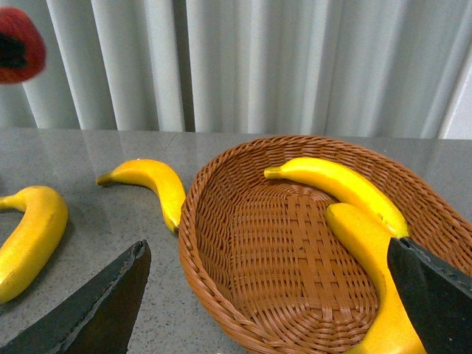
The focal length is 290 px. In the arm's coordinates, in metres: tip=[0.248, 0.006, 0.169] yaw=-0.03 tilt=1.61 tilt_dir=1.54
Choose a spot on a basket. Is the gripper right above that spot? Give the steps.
Basket: at (268, 268)
Where the gripper would land: below the image
Gap right in the image ~ 0.019 m
Gap up in the image ~ 0.132 m
Image right, in the arm's axes = (cos(yaw), sin(yaw)) = (cos(-0.03), sin(-0.03)) = (1.000, -0.030)
Image up, in the arm's axes = (-sin(yaw), cos(yaw)) = (0.030, 1.000)
Move = gap right * image right + gap up * image up = 0.019 * (1.000, -0.030) + 0.132 * (0.030, 1.000) = (0.023, 0.131) m
Target = tip + move = (0.248, 0.006) + (0.023, 0.131) = (0.271, 0.137) m
Distance to move = sqrt(0.023**2 + 0.131**2) = 0.133 m
Lined up (within 0.02 m)? 0.133 >= 0.02, so no
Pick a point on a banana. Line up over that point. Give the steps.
Banana: at (25, 252)
Where the gripper would land: below the image
Gap right in the image ~ -0.208 m
Gap up in the image ~ 0.131 m
Image right, in the arm's axes = (cos(yaw), sin(yaw)) = (cos(-0.03), sin(-0.03)) = (1.000, -0.030)
Image up, in the arm's axes = (-sin(yaw), cos(yaw)) = (0.030, 1.000)
Move = gap right * image right + gap up * image up = -0.208 * (1.000, -0.030) + 0.131 * (0.030, 1.000) = (-0.204, 0.137) m
Target = tip + move = (0.248, 0.006) + (-0.204, 0.137) = (0.044, 0.143) m
Distance to move = sqrt((-0.204)**2 + 0.137**2) = 0.246 m
Already lined up (within 0.02 m)? 0.246 >= 0.02, so no
